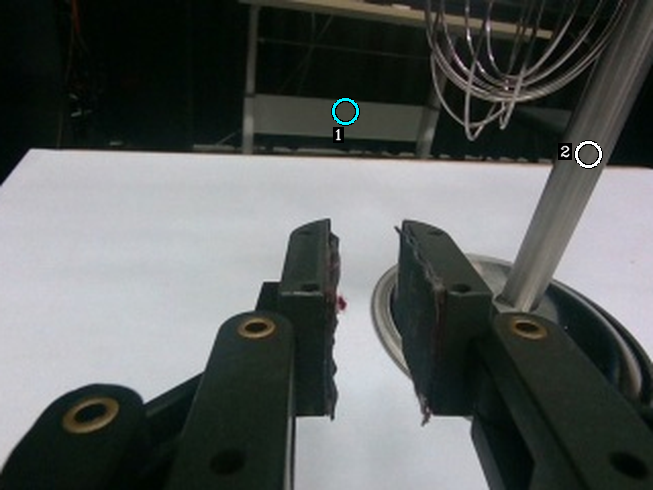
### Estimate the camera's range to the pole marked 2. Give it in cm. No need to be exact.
19 centimeters

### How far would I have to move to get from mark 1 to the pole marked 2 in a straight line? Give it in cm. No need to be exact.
156 centimeters

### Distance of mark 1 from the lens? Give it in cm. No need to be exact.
167 centimeters

